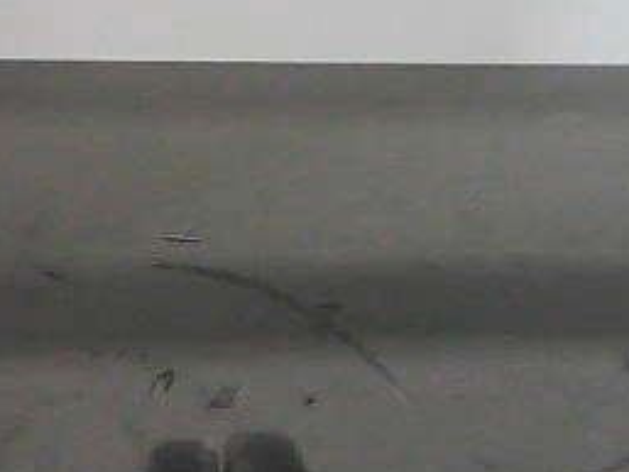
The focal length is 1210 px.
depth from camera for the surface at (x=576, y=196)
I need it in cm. around 75.7 centimetres
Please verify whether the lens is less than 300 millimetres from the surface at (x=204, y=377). no
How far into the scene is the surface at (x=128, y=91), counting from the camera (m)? around 0.918 metres
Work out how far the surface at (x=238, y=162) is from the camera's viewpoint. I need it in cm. around 77.8 centimetres
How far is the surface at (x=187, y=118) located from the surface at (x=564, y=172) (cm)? around 26.2 centimetres
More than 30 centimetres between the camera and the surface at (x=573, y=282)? yes
